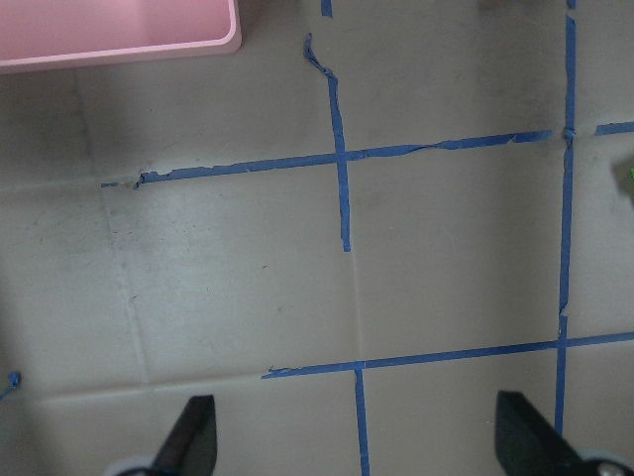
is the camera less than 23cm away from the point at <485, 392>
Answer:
No
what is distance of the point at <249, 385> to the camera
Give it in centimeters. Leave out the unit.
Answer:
54
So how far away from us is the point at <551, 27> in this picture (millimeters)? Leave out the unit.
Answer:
452
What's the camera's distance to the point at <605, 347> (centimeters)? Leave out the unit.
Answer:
54
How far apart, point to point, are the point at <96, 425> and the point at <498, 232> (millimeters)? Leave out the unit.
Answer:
518
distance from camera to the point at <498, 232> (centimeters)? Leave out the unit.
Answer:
50
